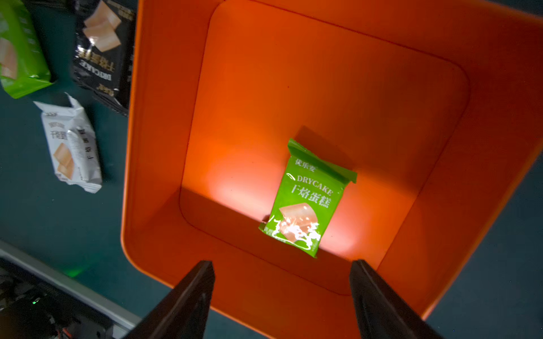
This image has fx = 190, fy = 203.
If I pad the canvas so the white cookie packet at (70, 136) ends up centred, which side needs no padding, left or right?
right
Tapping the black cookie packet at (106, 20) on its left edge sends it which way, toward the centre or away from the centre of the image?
toward the centre
